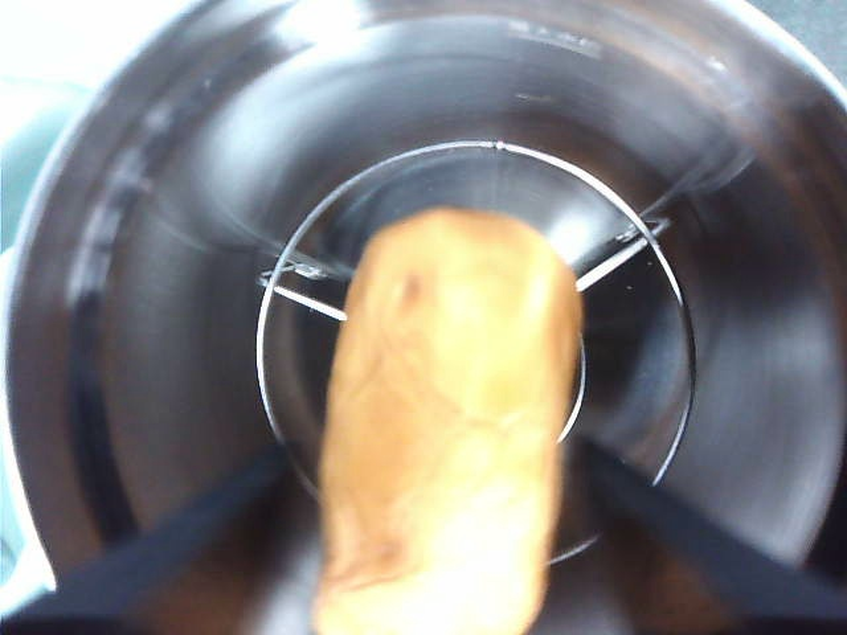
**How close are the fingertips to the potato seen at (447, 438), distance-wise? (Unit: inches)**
~1.1 inches

